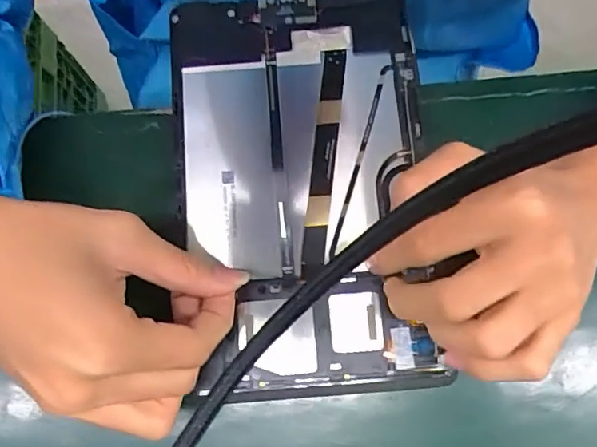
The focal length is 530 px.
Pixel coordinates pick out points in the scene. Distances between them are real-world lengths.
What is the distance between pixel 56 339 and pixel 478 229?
185mm

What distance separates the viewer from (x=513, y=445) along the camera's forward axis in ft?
1.025

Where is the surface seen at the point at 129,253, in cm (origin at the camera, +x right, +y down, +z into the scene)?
(-7.8, 1.4, 24.1)

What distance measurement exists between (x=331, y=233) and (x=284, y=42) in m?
0.126

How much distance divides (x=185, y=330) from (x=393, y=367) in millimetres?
119

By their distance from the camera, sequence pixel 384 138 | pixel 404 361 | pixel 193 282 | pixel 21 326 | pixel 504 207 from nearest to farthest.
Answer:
pixel 21 326 → pixel 504 207 → pixel 193 282 → pixel 404 361 → pixel 384 138

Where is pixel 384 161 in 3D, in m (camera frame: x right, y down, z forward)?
(0.051, -0.037, 0.317)

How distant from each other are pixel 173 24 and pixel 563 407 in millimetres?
336

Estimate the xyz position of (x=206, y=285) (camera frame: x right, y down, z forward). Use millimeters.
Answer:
(-46, 31, 264)

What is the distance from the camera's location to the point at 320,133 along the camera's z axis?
12.66 inches

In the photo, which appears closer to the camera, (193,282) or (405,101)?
(193,282)

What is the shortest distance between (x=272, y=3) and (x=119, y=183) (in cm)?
15.1

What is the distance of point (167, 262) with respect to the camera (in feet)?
0.835

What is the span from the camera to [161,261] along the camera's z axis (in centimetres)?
25.3

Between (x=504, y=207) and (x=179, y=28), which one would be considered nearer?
(x=504, y=207)

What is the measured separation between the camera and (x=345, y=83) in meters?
0.329

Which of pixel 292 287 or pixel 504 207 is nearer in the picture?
pixel 504 207

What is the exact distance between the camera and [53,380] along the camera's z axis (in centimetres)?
21.0

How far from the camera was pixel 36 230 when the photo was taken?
0.749 ft

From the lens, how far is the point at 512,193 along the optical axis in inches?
9.22

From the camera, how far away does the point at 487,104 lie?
34.7 centimetres

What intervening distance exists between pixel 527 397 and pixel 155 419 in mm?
219

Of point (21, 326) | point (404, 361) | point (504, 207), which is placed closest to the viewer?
point (21, 326)
